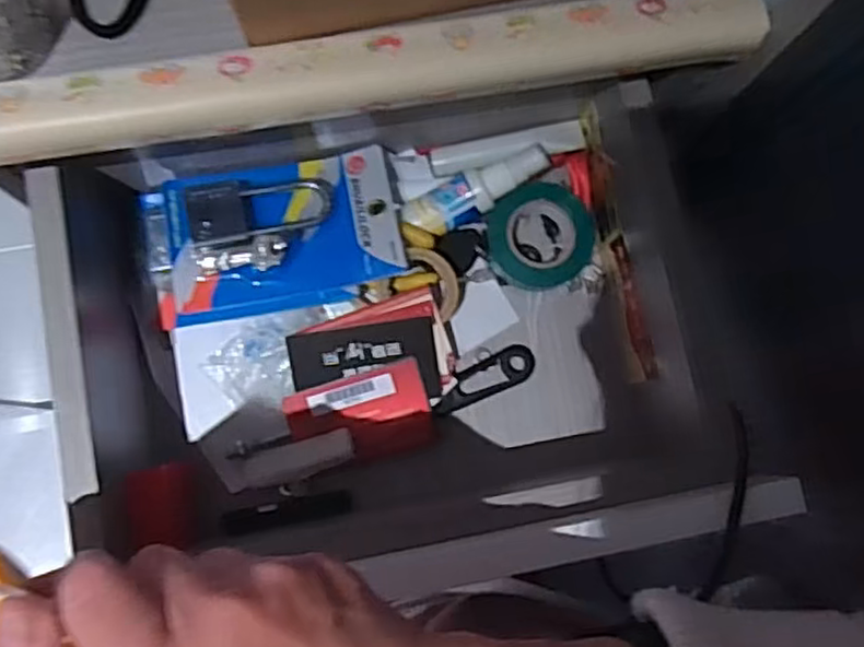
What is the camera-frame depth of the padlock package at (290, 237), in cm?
44.7
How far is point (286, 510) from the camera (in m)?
0.459
